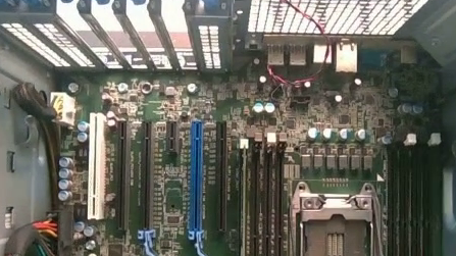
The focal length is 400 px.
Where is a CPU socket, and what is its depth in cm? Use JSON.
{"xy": [335, 254], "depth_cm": 33.8}
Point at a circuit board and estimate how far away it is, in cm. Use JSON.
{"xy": [333, 124], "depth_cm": 34.4}
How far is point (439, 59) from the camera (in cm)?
29.4
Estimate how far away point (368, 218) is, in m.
0.34
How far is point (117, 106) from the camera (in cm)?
34.3
